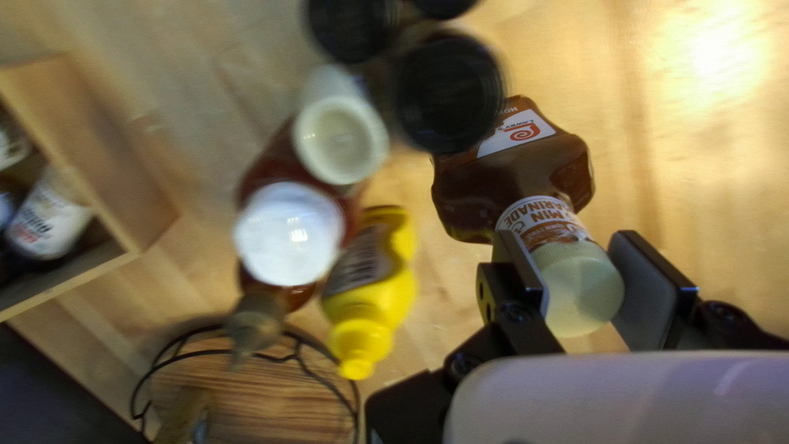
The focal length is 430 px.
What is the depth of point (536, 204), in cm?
17.1
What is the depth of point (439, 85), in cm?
19.8
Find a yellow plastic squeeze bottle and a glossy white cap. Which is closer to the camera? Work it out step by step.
Yellow plastic squeeze bottle: pixel (368, 296), depth ≈ 27.9 cm
Glossy white cap: pixel (289, 230), depth ≈ 21.3 cm
Depths: 21.3 < 27.9
Answer: glossy white cap
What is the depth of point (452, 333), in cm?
45.0
